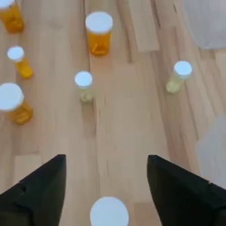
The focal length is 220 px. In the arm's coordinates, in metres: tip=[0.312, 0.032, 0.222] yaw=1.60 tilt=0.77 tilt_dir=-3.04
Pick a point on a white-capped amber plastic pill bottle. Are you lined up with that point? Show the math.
White-capped amber plastic pill bottle: pixel (109, 216)
Spot straight below the gripper: (107, 197)
Gap right in the picture ≈ 0.002 m
Gap up in the picture ≈ -0.020 m
Picture right, in the arm's axes = (cos(yaw), sin(yaw)) = (cos(1.60), sin(1.60)) = (-0.029, 1.000)
Picture up, in the arm's axes = (-sin(yaw), cos(yaw)) = (-1.000, -0.029)
Move = gap right × picture right + gap up × picture up = 0.002 × (-0.029, 1.000) + (-0.020) × (-1.000, -0.029) = (0.020, 0.003) m
Target = tip + move = (0.312, 0.032) + (0.020, 0.003) = (0.332, 0.035) m
Distance to move = √(0.020² + 0.003²) = 0.02022 m
Lined up (within 0.02 m)? 0.02022 ≥ 0.02, so no
